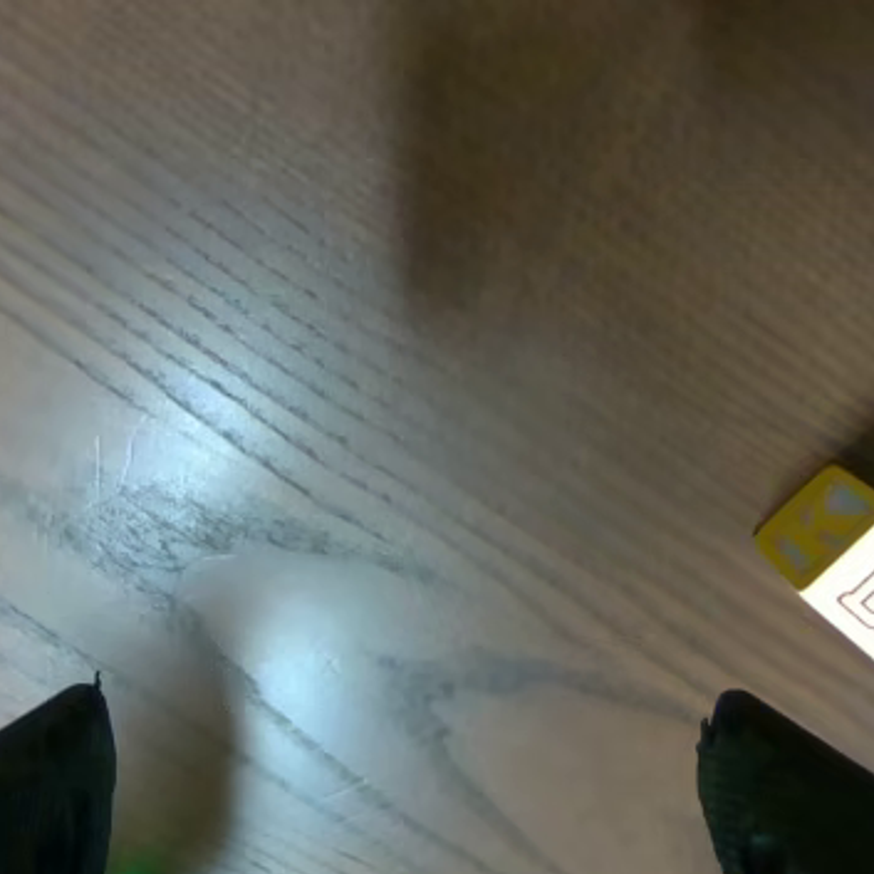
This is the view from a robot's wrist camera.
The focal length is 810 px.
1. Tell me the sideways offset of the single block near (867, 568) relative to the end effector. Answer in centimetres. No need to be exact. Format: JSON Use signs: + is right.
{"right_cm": 11}
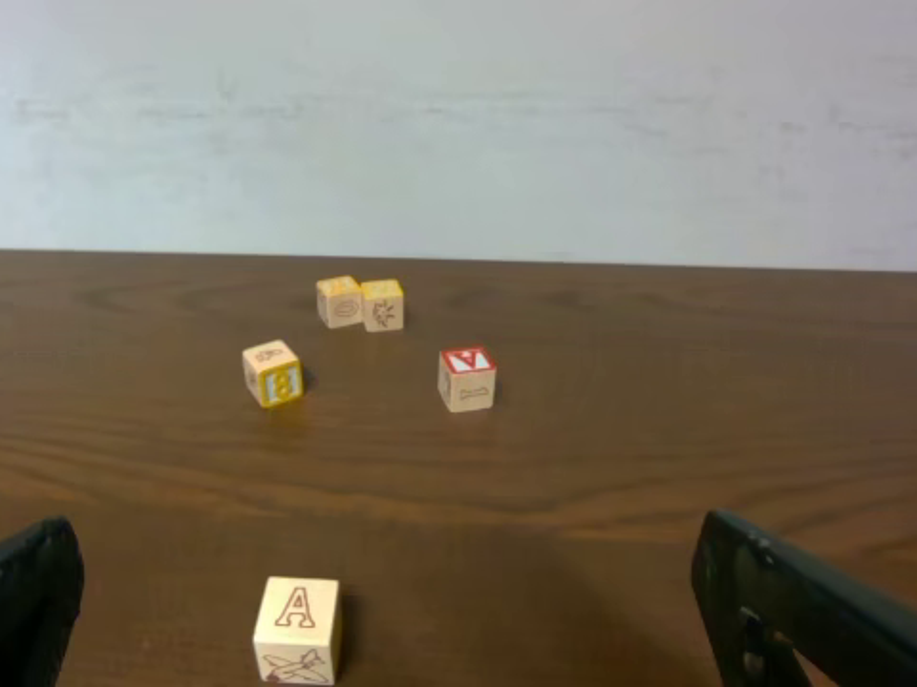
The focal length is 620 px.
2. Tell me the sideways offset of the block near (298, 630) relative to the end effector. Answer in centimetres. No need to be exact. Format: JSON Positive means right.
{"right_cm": -3}
